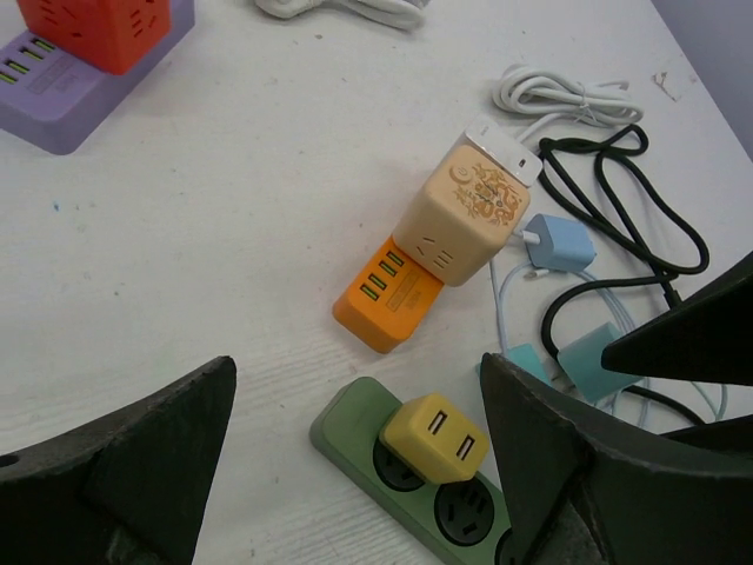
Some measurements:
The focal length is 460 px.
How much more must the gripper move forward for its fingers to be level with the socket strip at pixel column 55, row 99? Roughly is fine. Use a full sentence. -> The forward distance from the fingertips along the approach axis to the socket strip at pixel column 55, row 99 is 17 centimetres.
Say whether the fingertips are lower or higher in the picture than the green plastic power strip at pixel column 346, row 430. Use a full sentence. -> In the picture, the fingertips appear higher than the green plastic power strip at pixel column 346, row 430.
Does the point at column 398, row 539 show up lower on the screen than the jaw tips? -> Yes.
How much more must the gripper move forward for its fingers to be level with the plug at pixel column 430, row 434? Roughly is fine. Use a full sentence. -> The forward distance from the fingertips along the approach axis to the plug at pixel column 430, row 434 is 1 centimetre.
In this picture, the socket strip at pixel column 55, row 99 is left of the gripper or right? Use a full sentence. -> To line up with the socket strip at pixel column 55, row 99, the gripper must shift left.
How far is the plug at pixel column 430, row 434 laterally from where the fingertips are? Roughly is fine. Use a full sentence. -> Taken left-right from the claw, the plug at pixel column 430, row 434 is located 3 centimetres right.
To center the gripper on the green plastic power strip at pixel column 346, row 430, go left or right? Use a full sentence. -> With respect to the fingers, the green plastic power strip at pixel column 346, row 430 is located on the left.
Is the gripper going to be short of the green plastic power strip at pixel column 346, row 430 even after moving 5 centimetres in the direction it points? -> No
